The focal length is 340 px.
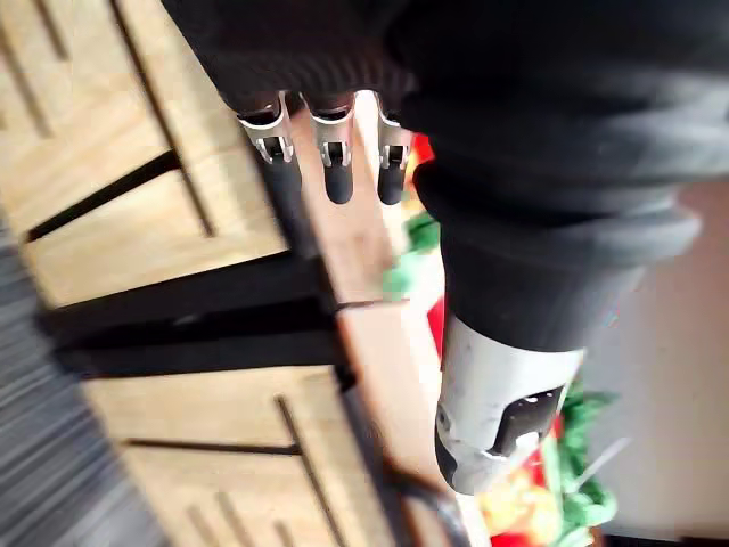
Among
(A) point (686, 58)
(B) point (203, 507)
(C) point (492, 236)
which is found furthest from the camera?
(B) point (203, 507)

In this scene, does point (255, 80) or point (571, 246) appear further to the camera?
point (255, 80)

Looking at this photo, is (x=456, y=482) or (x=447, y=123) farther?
(x=456, y=482)

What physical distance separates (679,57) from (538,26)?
0.65 inches

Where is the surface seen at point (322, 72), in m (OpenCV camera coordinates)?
(-0.010, -0.043, 0.071)

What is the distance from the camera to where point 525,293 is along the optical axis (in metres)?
0.065

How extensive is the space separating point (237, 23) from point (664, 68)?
0.222ft

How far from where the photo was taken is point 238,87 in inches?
3.54

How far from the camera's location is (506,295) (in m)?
0.067

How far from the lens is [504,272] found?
6.5 centimetres

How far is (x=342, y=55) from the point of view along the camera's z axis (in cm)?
6.4

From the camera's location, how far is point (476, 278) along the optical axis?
0.069 m

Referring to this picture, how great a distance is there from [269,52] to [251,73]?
0.013m

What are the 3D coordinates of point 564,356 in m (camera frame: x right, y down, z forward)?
(0.040, 0.015, 0.072)

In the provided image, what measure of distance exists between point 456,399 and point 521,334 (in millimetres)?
29

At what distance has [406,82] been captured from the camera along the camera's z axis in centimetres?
6.7

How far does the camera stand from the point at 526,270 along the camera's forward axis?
0.062m

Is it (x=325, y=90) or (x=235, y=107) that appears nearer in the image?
(x=325, y=90)

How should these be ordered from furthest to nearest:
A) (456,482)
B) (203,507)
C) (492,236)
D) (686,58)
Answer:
(203,507)
(456,482)
(492,236)
(686,58)

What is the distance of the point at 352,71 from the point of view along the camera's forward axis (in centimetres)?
6.8

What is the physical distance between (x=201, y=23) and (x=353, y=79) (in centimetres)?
3.0

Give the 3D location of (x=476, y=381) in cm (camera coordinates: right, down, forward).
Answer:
(2.4, 2.3, 8.1)

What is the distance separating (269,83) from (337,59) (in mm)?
25
